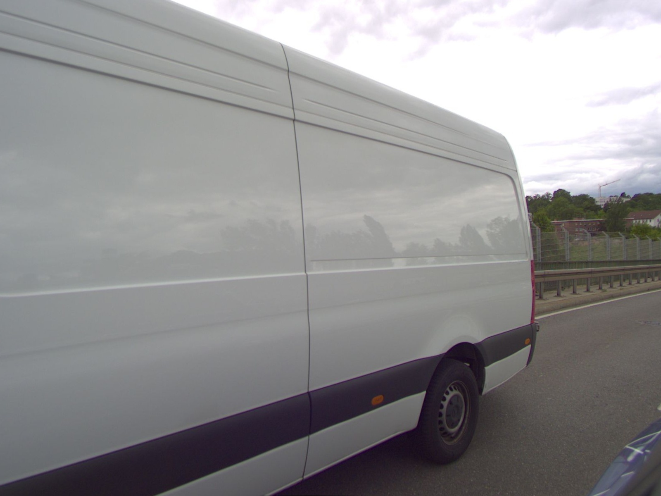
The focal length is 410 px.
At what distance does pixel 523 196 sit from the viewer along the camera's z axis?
3943 mm

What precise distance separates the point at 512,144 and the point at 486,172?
2.41ft

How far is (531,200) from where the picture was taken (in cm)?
404

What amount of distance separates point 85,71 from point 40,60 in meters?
0.14

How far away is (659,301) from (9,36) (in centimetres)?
1581

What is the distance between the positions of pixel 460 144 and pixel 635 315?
360 inches

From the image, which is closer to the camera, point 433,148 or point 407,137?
point 407,137

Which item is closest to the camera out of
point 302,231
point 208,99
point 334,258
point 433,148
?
point 208,99

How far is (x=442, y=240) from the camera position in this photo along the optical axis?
116 inches

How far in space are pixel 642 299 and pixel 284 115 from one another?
15087mm

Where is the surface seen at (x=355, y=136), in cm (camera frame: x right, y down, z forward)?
(15, -65, 248)

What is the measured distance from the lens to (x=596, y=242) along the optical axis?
17865 millimetres

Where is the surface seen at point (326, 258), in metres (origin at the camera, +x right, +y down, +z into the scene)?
(-0.03, 0.05, 2.19)

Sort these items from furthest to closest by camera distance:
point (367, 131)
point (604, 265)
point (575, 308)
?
point (604, 265)
point (575, 308)
point (367, 131)

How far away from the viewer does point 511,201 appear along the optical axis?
3.77 m

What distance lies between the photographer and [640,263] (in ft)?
60.2

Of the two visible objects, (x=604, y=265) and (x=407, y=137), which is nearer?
(x=407, y=137)

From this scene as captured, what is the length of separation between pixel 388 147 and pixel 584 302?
12.0 m

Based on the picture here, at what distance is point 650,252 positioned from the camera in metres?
23.5

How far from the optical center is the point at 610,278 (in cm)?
1812

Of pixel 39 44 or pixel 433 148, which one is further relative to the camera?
pixel 433 148

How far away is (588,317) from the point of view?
31.2 feet

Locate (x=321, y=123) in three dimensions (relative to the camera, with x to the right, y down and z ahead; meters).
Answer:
(-0.05, -0.67, 2.28)
